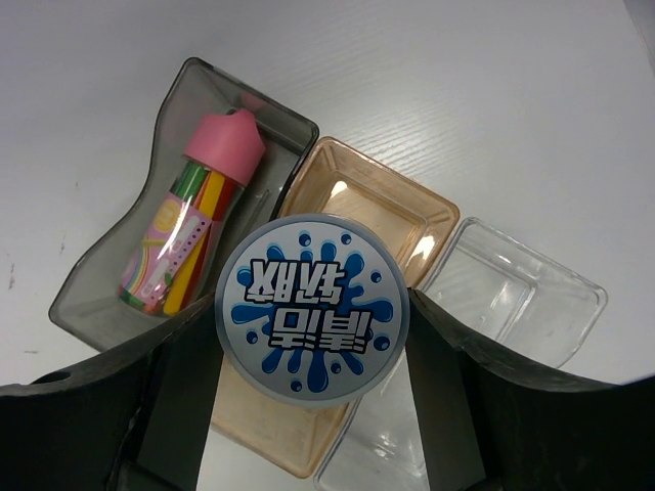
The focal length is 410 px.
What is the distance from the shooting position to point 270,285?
0.424 feet

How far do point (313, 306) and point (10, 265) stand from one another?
0.265 metres

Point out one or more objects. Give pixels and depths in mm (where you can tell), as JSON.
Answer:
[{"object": "smoky grey tray", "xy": [98, 266], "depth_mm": 221}, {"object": "amber-tan tray", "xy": [409, 199], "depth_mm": 206}, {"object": "clear tray", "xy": [531, 297]}, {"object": "small round blue-and-white roll", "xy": [312, 306], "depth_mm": 129}, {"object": "pink cap", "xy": [226, 145], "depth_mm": 226}]

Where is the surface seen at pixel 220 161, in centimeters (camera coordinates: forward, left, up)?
(22.6, 6.1, 4.9)

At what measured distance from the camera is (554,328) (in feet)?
0.720

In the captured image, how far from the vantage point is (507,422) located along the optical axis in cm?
6.2

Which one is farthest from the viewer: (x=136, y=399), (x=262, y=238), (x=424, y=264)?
(x=424, y=264)

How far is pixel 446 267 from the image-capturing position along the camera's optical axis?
0.262m

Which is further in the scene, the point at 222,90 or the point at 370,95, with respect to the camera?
the point at 370,95

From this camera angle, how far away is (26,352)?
27.9cm

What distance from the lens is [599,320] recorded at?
0.256 meters

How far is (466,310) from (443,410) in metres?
0.176

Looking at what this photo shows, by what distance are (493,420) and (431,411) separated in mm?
43

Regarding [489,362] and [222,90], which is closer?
[489,362]

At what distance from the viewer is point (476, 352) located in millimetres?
88

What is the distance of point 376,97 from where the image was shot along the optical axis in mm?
265

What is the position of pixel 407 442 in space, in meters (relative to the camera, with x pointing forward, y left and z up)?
(0.263, -0.051, -0.127)

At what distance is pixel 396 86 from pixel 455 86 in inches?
1.51
